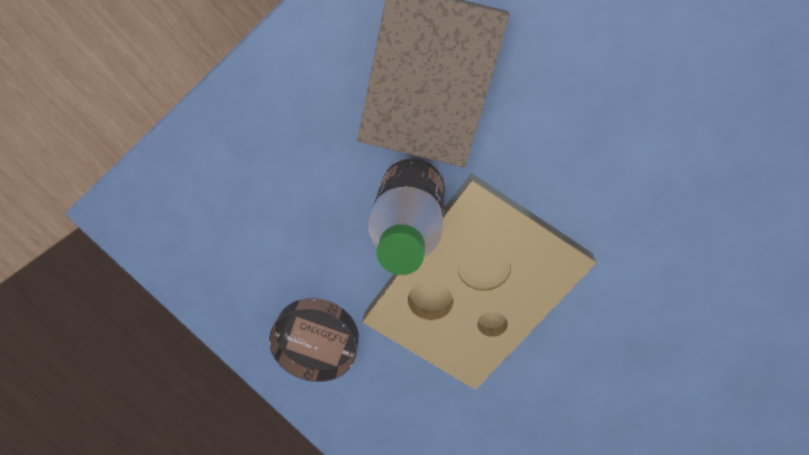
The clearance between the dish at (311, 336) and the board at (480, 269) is 0.5 inches.
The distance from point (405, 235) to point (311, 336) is 9.2 inches.
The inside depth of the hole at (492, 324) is 0.5 inches.
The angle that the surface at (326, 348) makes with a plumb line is 90 deg.
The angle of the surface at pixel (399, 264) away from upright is 90 deg.
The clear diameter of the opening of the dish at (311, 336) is 3.2 inches.
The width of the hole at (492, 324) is 1.0 inches.
